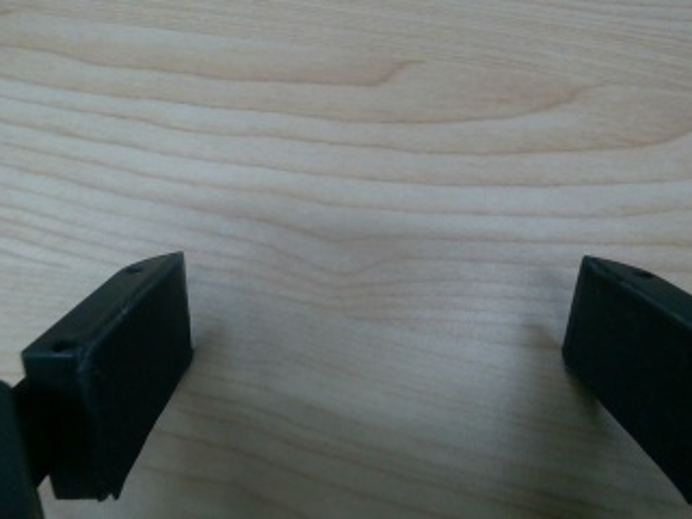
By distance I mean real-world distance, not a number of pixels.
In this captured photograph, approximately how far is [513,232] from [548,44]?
7.2cm

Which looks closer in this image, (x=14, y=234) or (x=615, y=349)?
(x=615, y=349)

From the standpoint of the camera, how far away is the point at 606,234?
116 mm

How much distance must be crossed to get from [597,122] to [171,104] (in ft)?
0.40

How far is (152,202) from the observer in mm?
118

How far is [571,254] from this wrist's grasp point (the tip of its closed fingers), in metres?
0.05

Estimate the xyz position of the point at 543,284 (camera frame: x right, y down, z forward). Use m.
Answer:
(0.045, 0.006, 0.110)

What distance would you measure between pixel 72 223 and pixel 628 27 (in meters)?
0.18

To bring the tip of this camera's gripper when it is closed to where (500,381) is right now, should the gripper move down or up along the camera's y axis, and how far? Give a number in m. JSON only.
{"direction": "down", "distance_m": 0.019}

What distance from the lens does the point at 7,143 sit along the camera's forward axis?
12.6 centimetres

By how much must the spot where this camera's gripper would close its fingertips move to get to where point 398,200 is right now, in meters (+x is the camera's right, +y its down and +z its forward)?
(0.008, -0.021, 0.007)

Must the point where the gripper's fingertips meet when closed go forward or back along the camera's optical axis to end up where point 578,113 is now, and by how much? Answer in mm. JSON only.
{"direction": "forward", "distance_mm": 22}

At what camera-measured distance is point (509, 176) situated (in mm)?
124

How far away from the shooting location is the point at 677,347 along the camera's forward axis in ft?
0.22

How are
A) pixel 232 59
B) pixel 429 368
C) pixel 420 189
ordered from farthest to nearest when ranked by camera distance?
pixel 232 59
pixel 420 189
pixel 429 368

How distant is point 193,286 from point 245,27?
0.301ft

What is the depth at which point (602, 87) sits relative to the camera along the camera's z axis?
5.49 inches

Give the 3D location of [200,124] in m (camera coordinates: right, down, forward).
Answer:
(-0.041, -0.038, 0.130)

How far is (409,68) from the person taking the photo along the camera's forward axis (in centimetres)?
14.2

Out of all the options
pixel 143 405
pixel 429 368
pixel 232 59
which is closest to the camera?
pixel 143 405

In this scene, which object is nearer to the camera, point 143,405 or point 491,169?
point 143,405

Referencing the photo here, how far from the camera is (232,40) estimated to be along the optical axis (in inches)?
5.78

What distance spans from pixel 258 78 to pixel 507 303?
0.311 feet

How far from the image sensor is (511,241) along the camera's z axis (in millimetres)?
115

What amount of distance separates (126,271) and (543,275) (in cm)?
8.9

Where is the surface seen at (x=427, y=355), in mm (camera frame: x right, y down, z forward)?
(17, 21, 101)

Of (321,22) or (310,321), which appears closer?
(310,321)
